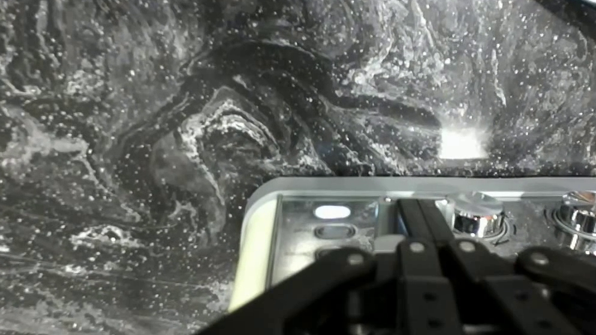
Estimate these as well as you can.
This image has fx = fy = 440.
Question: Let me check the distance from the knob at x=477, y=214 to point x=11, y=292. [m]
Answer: around 0.277 m

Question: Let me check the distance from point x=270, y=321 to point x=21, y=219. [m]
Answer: around 0.226 m

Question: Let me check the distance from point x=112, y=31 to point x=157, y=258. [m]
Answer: around 0.130 m

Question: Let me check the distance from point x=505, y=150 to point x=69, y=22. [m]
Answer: around 0.236 m

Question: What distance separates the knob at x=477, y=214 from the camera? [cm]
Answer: around 18.9 cm

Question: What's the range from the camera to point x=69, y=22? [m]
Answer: around 0.223 m

